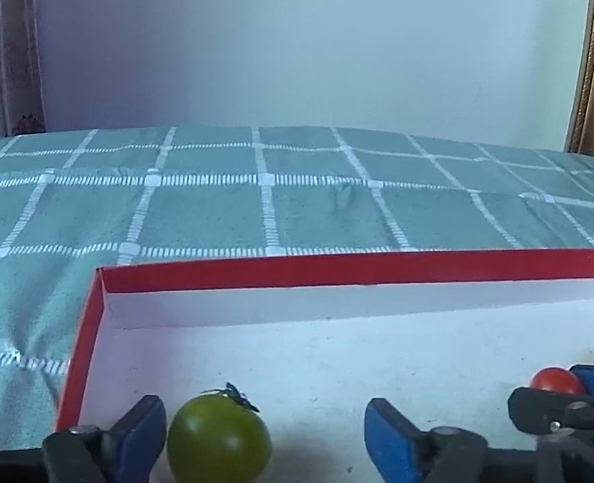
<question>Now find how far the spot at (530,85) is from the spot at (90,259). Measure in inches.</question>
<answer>approximately 38.5 in</answer>
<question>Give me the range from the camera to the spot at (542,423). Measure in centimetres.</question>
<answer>approximately 16.9 cm</answer>
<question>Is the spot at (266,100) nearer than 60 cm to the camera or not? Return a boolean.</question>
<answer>false</answer>
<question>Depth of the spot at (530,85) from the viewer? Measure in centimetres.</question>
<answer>approximately 95.8 cm</answer>
